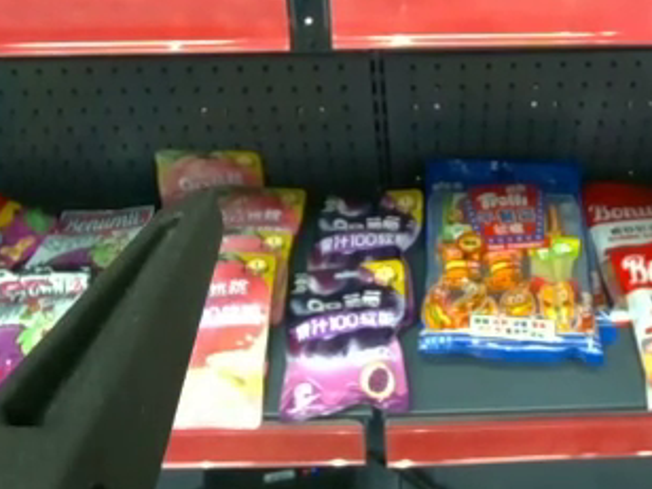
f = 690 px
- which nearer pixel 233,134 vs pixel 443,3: pixel 443,3
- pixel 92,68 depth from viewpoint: 72.2 cm
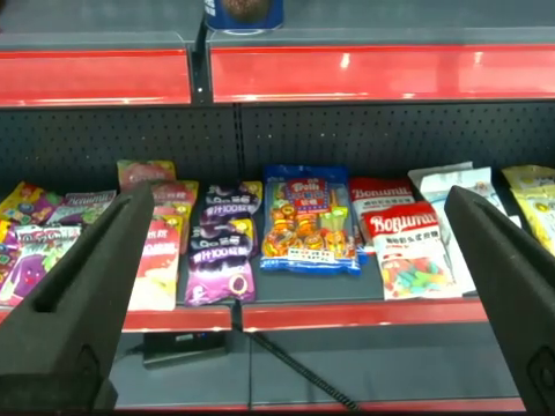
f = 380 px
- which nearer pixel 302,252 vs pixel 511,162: pixel 302,252
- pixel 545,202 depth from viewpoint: 70.4 cm
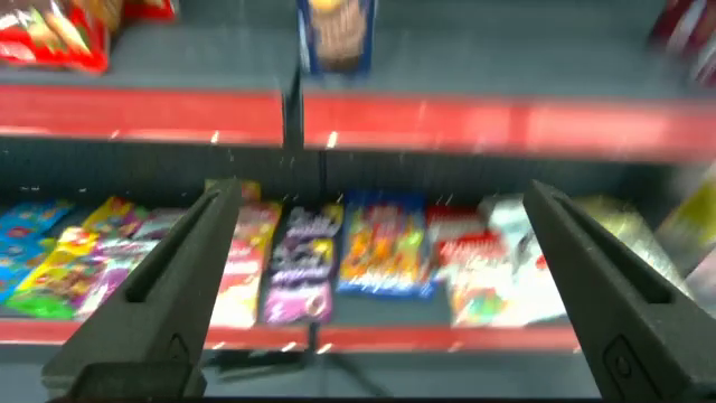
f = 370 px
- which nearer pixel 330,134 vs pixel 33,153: pixel 330,134
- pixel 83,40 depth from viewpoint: 31.5 cm
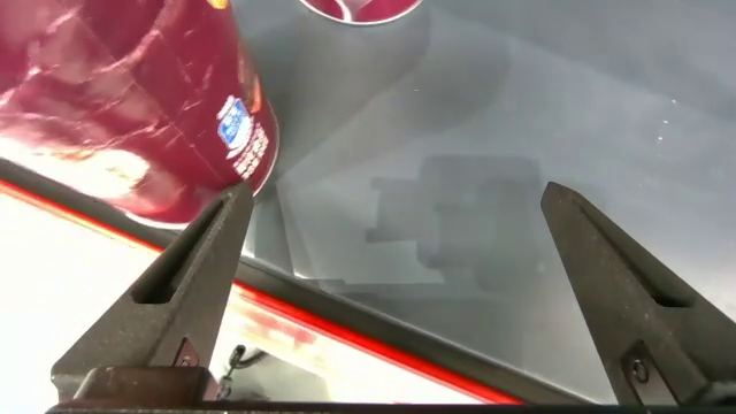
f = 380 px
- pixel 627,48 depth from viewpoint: 17.5 cm
